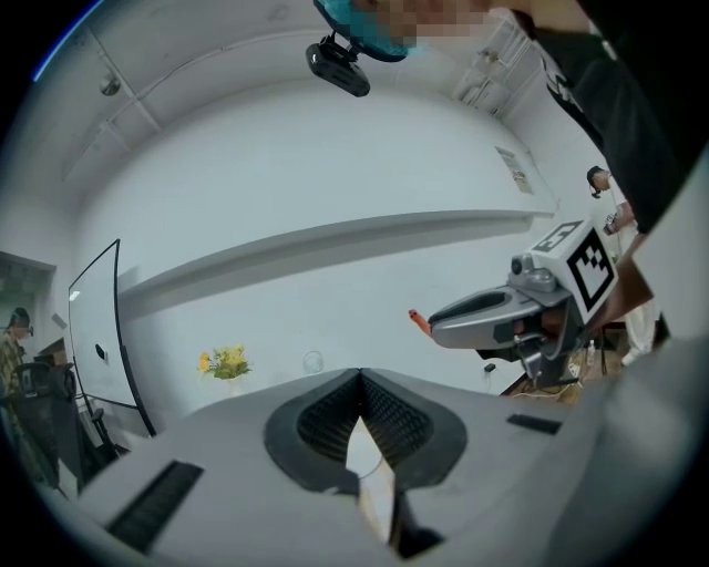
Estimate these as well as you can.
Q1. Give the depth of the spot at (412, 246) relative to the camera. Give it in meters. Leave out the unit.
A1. 0.95

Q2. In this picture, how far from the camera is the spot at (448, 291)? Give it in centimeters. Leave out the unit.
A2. 95

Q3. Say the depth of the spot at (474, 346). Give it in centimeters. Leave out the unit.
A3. 13

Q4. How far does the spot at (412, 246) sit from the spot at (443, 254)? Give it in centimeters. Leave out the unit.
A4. 22

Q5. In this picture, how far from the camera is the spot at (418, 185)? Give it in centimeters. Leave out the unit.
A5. 84

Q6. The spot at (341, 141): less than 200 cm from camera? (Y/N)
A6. Y

